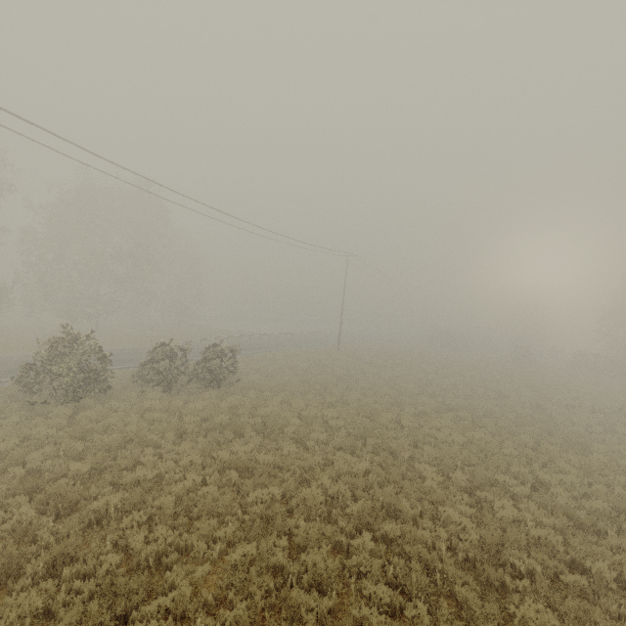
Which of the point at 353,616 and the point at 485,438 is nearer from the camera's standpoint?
the point at 353,616

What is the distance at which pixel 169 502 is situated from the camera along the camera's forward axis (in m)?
7.85

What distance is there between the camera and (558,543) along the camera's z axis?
7.43 meters

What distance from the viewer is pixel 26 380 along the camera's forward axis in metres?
12.9

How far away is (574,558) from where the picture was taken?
7367 millimetres

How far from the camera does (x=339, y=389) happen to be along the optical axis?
19.8m

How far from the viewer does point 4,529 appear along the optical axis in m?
6.92

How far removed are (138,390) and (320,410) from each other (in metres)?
9.54

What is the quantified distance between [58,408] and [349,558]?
12.4 m

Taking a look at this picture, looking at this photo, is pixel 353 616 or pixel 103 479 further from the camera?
pixel 103 479

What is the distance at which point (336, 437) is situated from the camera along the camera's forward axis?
512 inches

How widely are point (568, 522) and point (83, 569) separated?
11866mm

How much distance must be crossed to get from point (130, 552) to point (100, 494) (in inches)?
98.1

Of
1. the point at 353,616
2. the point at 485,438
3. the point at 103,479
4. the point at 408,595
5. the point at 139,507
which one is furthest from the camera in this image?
the point at 485,438

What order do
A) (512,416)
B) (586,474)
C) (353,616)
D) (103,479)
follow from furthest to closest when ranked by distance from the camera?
1. (512,416)
2. (586,474)
3. (103,479)
4. (353,616)

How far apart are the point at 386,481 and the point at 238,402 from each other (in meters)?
8.65

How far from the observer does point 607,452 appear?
45.7 ft

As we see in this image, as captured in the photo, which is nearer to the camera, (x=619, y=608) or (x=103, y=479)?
(x=619, y=608)

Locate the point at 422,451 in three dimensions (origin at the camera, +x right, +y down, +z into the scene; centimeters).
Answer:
(426, 541, 1223)

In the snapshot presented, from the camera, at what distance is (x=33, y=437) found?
10867mm
